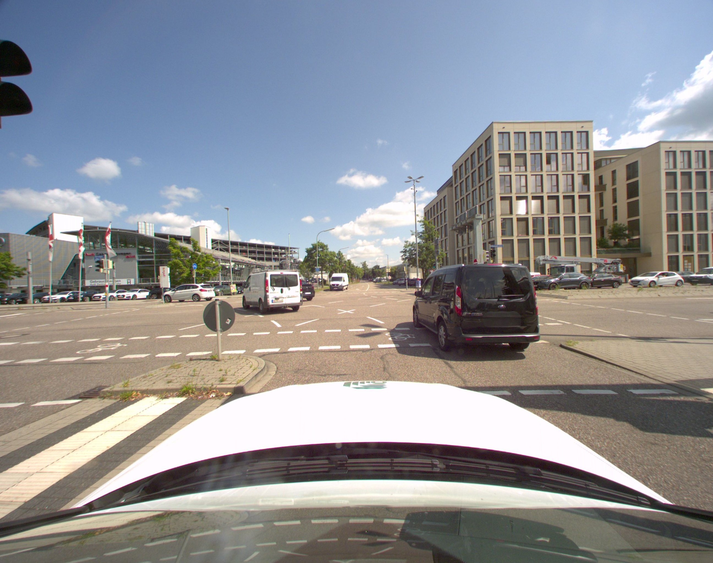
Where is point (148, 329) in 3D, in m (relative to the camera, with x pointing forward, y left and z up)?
(9.17, 7.33, -1.68)

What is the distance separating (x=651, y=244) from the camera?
4693 cm

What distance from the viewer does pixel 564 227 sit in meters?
44.1

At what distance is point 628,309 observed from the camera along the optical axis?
10881mm

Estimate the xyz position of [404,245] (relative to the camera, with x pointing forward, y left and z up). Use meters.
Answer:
(44.71, -7.16, 5.68)

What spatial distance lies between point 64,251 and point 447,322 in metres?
81.2

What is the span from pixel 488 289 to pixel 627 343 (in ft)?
11.3

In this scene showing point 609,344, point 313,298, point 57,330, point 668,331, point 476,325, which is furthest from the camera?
point 313,298

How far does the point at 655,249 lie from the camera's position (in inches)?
1828

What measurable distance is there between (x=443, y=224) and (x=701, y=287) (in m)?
51.7

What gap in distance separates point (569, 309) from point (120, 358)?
1504 cm

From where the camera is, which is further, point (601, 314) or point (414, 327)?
point (601, 314)

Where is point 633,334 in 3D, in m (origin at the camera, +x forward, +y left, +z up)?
(6.74, -6.88, -1.37)

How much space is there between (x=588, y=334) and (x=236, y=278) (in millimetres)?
66990

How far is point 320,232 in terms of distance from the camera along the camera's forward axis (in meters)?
41.0

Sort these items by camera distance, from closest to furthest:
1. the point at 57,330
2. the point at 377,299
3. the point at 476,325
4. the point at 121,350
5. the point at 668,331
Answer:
the point at 476,325 < the point at 121,350 < the point at 668,331 < the point at 57,330 < the point at 377,299

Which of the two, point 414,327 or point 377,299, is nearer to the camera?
point 414,327

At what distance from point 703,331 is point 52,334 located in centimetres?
1916

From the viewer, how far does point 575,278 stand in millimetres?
21655

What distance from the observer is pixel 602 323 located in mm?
8288

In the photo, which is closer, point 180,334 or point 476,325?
point 476,325

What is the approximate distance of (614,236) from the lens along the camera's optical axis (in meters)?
49.0

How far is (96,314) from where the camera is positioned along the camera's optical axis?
47.5 ft
